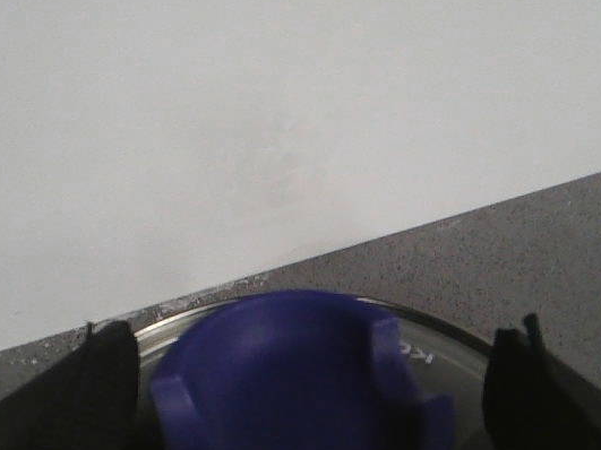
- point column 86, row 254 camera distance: 0.367 m.
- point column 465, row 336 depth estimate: 0.190 m.
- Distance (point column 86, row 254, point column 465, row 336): 0.263 m.
